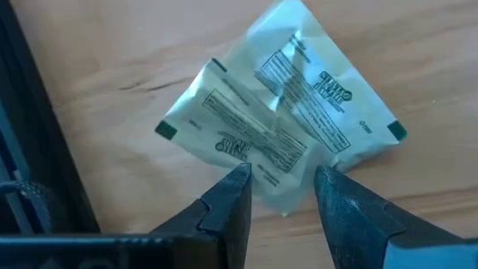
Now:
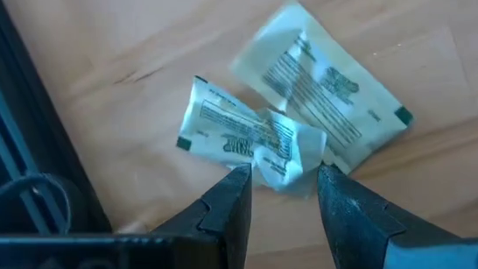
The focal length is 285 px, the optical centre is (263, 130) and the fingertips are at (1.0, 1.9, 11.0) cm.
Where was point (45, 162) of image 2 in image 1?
[37, 166]
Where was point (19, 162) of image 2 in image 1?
[9, 165]
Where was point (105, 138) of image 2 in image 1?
[104, 141]
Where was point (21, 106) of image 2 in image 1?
[14, 101]
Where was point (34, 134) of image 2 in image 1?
[27, 133]
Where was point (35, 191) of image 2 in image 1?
[23, 193]
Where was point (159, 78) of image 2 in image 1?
[173, 90]
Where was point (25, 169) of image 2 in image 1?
[15, 172]
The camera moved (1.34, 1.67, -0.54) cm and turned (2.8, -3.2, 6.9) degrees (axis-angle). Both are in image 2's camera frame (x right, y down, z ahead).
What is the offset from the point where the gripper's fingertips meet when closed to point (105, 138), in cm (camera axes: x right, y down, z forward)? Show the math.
Match in image 1: (104, 141)
Lens distortion: small
Without the rotation = (104, 141) rotated by (-2.8, 3.2, -6.9) degrees = (127, 172)
Disparity in y = 172 − 138 = 34 px
Pixels from centre = 172 − 130 = 42 px
Depth = (focal length × move down − pixels from centre × move ahead) / disparity = (285 × 1.67 − 42 × (-0.54)) / 34 = (475.95 − (-22.68)) / 34 = 498.63 / 34 = 14.7 cm
Right of the camera = (x − centre x) × depth / focal length = (105 − 263) × 14.7 / 285 = -8.1 cm
Down from the camera = (y − centre y) × depth / focal length = (138 − 130) × 14.7 / 285 = 0.4 cm
Offset = (right, down, depth) − fingertips = (-8.1, 0.4, 14.7) − (1.0, 1.9, 11.0) = (-9.1, -1.5, 3.7) cm
Between the fingers? no
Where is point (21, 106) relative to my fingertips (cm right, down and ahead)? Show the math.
Match in image 1: (14, 101)
Lens distortion: small
Without the rotation = (14, 101) rotated by (-2.8, 3.2, -6.9) degrees = (40, 144)
Disparity in y = 144 − 106 = 38 px
Pixels from centre = 144 − 130 = 14 px
Depth = (focal length × move down − pixels from centre × move ahead) / disparity = (285 × 1.67 − 14 × (-0.54)) / 38 = (475.95 − (-7.56)) / 38 = 483.51 / 38 = 12.7 cm
Right of the camera = (x − centre x) × depth / focal length = (21 − 263) × 12.7 / 285 = -10.8 cm
Down from the camera = (y − centre y) × depth / focal length = (106 − 130) × 12.7 / 285 = -1.1 cm
Offset = (right, down, depth) − fingertips = (-10.8, -1.1, 12.7) − (1.0, 1.9, 11.0) = (-11.8, -3.0, 1.7) cm
Between the fingers? no
